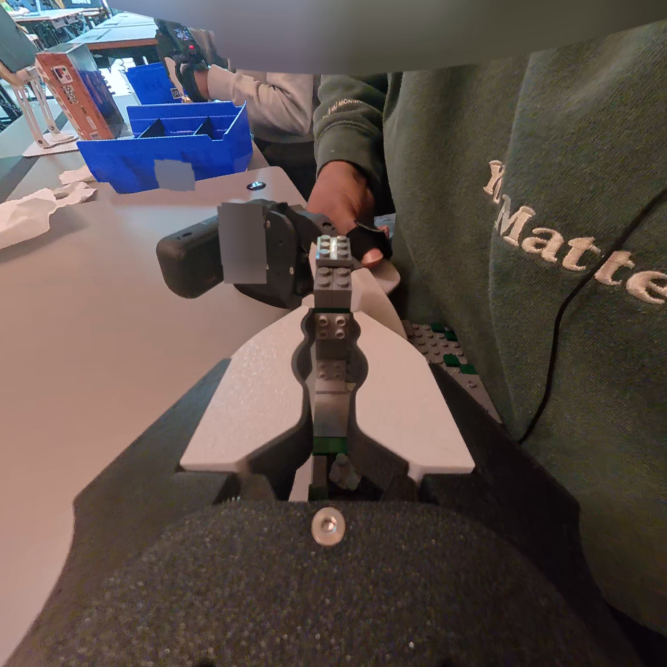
camera-to-surface at <296, 315> distance - 0.119 metres
farther from lens, the surface at <132, 168> or the pale table at <90, 288> - the surface at <132, 168>
nearest to cam (the surface at <319, 296>|the surface at <1, 85>) - the surface at <319, 296>
more distant: the surface at <408, 477> or the surface at <23, 494> - the surface at <23, 494>
the surface at <39, 4> depth (from camera) - 4.699 metres
real distance the surface at <296, 315> to the pale table at <90, 288> - 0.366 metres
